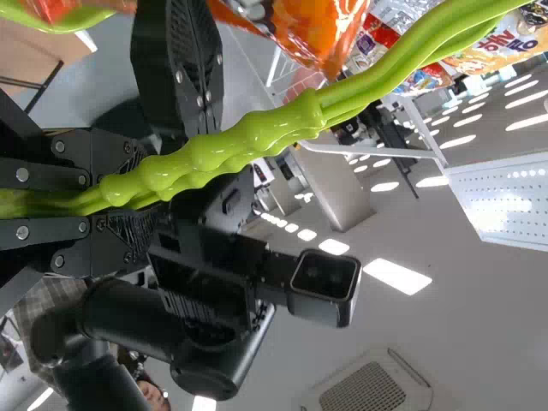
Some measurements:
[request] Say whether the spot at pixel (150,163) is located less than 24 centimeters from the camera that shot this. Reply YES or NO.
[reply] YES.
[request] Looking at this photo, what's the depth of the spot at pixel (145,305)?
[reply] 39.9 centimeters.
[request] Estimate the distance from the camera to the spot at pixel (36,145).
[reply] 12.1 centimeters.
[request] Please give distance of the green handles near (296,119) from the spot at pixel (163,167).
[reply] 4.8 centimeters.
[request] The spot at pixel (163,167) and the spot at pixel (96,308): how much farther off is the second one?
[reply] 29.6 centimeters.
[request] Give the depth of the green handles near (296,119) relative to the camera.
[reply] 10.7 centimeters.
